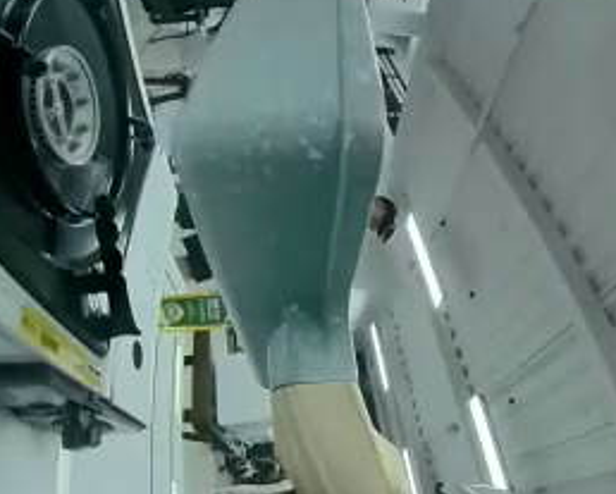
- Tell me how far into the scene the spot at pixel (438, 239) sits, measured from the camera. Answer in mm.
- About 4149 mm.
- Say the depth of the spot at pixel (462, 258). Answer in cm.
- 361.8 cm or so.
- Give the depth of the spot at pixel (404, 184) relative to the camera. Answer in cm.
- Around 480.8 cm.
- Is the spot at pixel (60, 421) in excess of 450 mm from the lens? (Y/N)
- N
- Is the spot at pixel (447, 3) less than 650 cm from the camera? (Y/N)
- Y
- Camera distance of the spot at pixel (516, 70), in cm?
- That's 264.6 cm.
